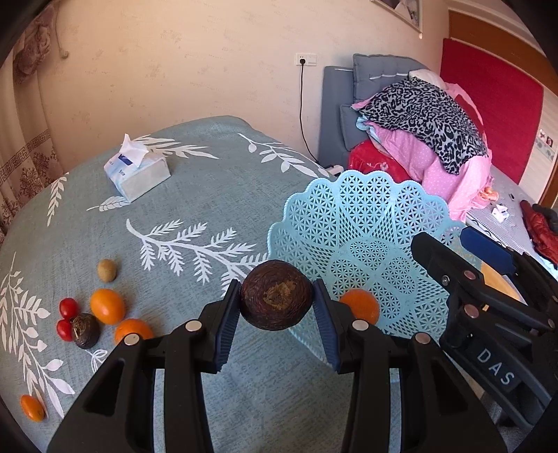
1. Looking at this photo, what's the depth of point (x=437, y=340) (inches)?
Roughly 5.0 in from the viewpoint.
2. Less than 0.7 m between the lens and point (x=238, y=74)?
no
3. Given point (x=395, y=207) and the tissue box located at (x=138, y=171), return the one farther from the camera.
That's the tissue box located at (x=138, y=171).
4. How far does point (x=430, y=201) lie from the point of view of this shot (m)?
It's 0.201 m away.
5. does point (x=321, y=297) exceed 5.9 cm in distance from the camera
yes
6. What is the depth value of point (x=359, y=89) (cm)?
It's about 117.0 cm away.
